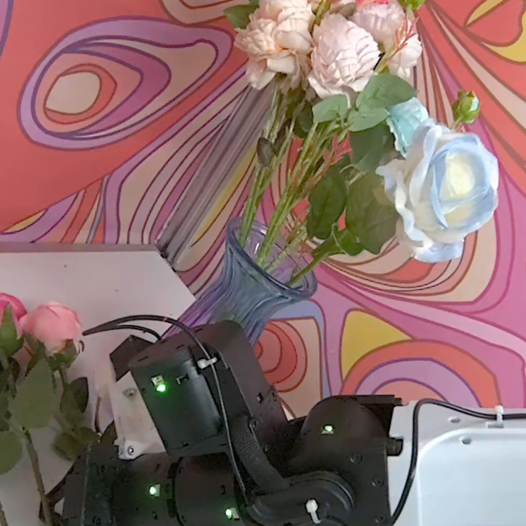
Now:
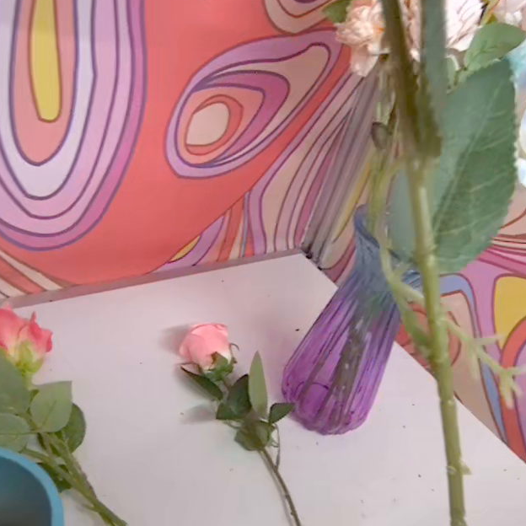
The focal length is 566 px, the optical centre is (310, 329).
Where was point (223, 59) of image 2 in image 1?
[103, 27]
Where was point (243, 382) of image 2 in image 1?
[80, 383]
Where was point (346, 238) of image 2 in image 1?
[207, 244]
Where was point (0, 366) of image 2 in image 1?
out of view
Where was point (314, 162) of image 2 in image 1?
[184, 159]
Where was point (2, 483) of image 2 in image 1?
out of view
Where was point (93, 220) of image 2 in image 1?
out of view
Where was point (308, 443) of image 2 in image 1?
hidden
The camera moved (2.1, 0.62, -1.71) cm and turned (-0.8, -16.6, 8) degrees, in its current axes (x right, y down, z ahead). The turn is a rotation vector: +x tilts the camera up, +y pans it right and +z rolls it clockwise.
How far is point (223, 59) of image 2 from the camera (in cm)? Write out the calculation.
Same point in image 1: (103, 27)
Lens distortion: small, but non-square pixels can throw off triangulation
Depth by eye ≈ 64.7 cm
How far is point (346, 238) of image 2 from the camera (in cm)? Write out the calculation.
Same point in image 1: (207, 244)
Lens distortion: small, but non-square pixels can throw off triangulation
Depth by eye ≈ 92.9 cm
